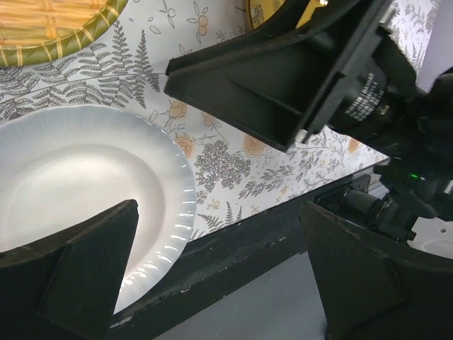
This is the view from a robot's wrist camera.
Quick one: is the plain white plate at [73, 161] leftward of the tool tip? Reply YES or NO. YES
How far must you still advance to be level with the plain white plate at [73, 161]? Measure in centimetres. around 5.6 centimetres
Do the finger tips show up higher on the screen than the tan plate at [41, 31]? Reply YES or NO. NO
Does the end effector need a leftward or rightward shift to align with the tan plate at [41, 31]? left
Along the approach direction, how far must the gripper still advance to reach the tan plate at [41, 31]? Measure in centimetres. around 8.9 centimetres
